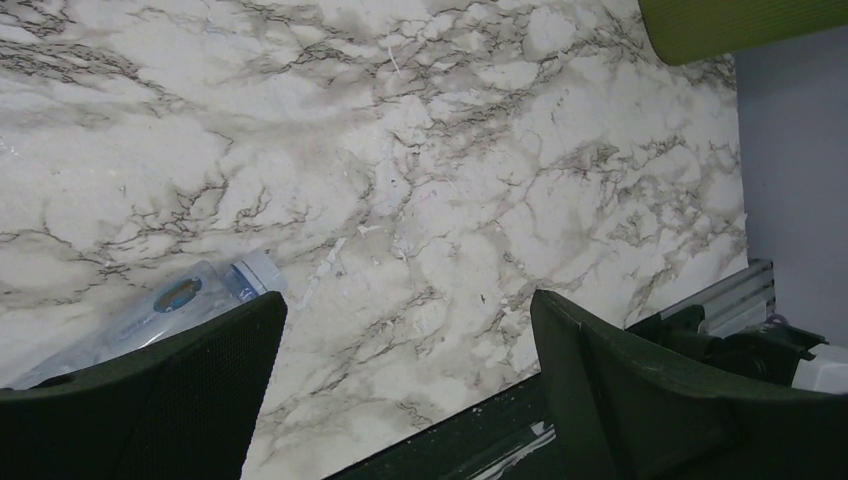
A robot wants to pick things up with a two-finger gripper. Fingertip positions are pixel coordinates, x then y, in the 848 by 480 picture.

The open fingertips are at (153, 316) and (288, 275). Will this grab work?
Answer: Yes

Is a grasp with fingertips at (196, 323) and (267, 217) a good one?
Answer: Yes

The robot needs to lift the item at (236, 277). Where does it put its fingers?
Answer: [[210, 221], [248, 322]]

